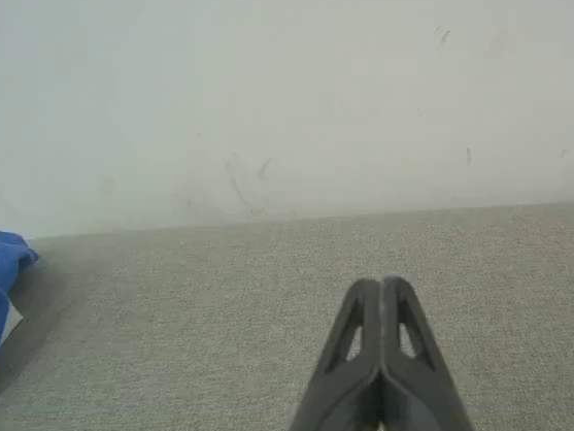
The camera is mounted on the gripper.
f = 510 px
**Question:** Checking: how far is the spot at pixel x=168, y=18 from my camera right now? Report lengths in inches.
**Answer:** The z-distance from the camera to the spot at pixel x=168, y=18 is 19.2 in.

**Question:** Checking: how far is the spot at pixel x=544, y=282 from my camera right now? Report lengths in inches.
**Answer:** The z-distance from the camera to the spot at pixel x=544, y=282 is 12.2 in.

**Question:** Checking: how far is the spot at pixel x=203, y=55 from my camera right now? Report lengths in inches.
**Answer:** The z-distance from the camera to the spot at pixel x=203, y=55 is 19.8 in.

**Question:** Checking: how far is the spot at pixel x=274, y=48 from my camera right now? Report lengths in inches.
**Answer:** The z-distance from the camera to the spot at pixel x=274, y=48 is 19.3 in.

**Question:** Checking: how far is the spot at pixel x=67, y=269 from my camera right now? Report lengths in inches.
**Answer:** The z-distance from the camera to the spot at pixel x=67, y=269 is 17.8 in.

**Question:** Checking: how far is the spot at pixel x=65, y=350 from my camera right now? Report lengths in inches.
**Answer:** The z-distance from the camera to the spot at pixel x=65, y=350 is 14.2 in.

